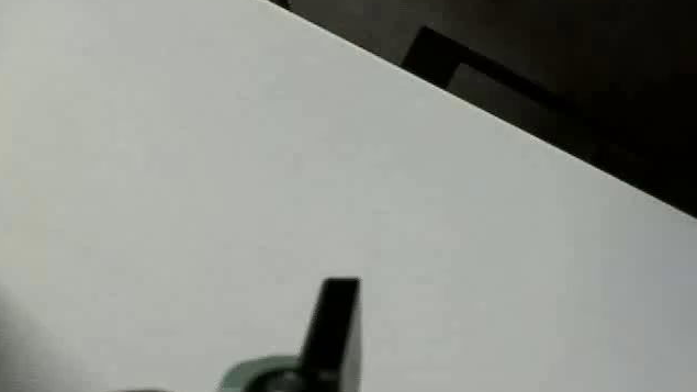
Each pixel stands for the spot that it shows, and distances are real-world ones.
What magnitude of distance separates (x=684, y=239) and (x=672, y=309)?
4.1 cm

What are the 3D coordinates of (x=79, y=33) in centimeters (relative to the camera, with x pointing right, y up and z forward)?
(-13.1, 8.0, 41.5)

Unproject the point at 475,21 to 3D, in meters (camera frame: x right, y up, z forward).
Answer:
(0.212, 0.288, 1.329)

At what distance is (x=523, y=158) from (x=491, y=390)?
0.438 feet

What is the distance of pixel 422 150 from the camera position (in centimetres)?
42.4

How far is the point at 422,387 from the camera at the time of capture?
448 millimetres

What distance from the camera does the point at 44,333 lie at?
0.442 m

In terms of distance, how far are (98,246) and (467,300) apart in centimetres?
19.8

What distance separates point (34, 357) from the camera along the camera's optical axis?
444 mm

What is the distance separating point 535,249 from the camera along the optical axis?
43.5 centimetres

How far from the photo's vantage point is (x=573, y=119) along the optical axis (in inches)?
53.32

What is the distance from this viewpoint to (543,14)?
1.321m

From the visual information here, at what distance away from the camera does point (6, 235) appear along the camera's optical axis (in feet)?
1.420

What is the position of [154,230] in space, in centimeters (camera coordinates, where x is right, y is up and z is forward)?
(-10.0, -1.8, 43.2)

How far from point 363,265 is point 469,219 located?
0.204 feet

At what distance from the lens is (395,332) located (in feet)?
1.451

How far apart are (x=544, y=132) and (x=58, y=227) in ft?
3.465

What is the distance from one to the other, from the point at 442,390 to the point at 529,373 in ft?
0.165
